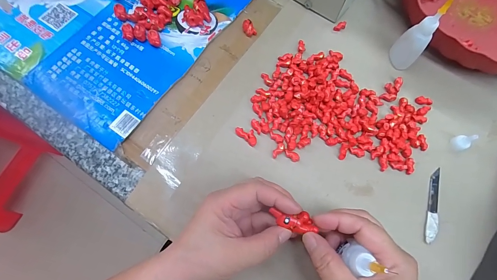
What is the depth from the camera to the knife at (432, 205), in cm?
28.3
